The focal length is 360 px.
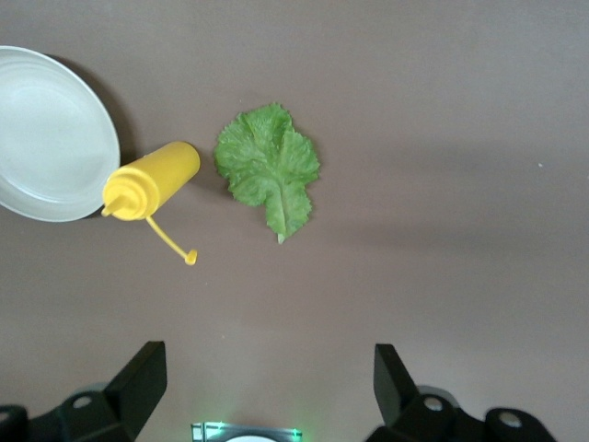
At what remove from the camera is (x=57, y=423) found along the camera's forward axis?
98mm

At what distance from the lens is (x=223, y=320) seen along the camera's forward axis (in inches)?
20.77

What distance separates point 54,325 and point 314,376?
0.409 meters

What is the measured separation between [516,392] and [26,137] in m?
0.788

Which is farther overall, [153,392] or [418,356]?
[418,356]

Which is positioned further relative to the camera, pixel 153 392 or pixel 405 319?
pixel 405 319

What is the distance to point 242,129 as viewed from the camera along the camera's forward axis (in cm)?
41.0

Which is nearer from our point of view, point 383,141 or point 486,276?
point 383,141

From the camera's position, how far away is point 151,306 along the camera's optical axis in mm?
521

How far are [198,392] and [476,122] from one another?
0.573 metres

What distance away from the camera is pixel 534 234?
459mm

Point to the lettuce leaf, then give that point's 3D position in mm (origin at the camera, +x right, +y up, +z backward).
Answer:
(270, 166), at (-31, 66, -416)

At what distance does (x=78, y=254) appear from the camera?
49.1 cm

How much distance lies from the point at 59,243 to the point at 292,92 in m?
0.375

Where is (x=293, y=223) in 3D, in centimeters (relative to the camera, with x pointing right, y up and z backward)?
(-0.5, -0.1, -44.8)

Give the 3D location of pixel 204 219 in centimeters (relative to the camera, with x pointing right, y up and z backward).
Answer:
(-12.0, 0.4, -46.4)

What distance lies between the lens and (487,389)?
567 millimetres

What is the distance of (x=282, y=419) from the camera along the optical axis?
1.992 feet
